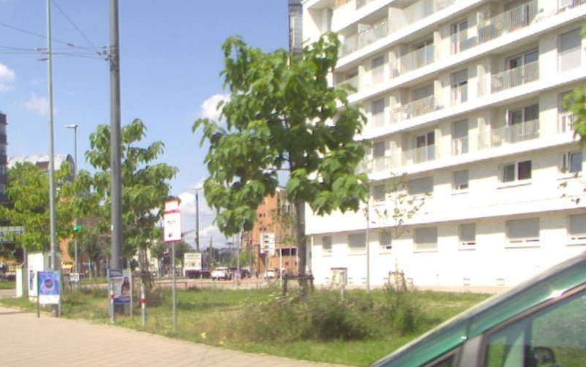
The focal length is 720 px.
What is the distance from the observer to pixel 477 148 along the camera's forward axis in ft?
140

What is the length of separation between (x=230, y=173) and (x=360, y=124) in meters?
2.71

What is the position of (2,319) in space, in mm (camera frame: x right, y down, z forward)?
(-8015, 3527, 18711)

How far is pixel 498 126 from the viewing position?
42.8 meters

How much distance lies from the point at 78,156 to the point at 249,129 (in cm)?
2451

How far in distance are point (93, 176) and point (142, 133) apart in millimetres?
2008

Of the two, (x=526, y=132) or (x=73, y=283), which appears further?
(x=526, y=132)

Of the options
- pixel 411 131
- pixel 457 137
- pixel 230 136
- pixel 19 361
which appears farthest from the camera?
pixel 411 131

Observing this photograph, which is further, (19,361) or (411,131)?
(411,131)

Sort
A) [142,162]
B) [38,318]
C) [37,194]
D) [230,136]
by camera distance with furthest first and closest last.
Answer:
[37,194], [142,162], [38,318], [230,136]

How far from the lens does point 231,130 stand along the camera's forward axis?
15560mm

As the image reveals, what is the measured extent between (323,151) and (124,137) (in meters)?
8.66

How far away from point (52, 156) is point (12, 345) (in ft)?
26.9

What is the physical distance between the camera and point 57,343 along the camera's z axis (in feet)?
40.9

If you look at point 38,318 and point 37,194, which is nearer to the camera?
point 38,318

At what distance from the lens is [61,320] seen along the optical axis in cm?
1786

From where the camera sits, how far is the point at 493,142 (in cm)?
4199

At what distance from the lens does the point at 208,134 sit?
14.5m

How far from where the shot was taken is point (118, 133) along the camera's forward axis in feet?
62.8

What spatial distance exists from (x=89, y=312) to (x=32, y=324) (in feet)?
13.8

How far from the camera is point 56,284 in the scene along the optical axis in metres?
19.2

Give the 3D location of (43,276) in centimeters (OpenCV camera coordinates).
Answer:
(-696, 244, 1924)

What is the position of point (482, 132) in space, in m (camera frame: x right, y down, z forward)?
(10.04, -2.51, 42.60)
